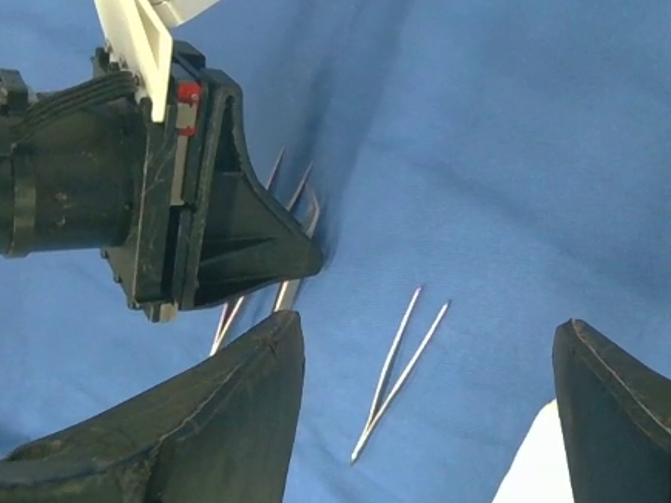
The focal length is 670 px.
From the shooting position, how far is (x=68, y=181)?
25.5 cm

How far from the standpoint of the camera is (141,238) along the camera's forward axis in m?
0.27

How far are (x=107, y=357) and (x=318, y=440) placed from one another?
0.16 m

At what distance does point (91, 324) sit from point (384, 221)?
225mm

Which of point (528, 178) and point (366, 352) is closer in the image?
point (528, 178)

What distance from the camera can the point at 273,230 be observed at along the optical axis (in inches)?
12.64

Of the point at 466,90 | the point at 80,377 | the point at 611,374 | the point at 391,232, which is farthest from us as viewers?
the point at 80,377

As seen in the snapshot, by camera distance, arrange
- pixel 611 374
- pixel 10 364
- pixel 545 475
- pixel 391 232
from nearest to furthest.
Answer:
pixel 611 374
pixel 545 475
pixel 391 232
pixel 10 364

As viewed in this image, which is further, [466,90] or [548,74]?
[466,90]

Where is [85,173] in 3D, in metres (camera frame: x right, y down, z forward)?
(-0.089, -0.028, 0.258)

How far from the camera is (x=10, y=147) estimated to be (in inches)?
9.63

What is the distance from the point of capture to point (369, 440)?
342mm

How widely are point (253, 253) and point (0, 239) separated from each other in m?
0.11

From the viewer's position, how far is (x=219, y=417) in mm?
97

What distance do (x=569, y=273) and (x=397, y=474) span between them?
13.5 centimetres

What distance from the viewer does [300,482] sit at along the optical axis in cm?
36.6

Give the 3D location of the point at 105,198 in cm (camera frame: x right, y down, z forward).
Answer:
(-8.4, -2.0, 26.4)

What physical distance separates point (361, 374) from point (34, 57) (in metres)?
0.31

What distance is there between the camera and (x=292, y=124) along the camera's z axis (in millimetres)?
360

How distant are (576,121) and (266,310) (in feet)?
0.63

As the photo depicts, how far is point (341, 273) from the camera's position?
0.35 metres

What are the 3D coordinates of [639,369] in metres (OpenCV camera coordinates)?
(0.049, 0.019, 0.102)

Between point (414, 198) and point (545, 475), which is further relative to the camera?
point (414, 198)
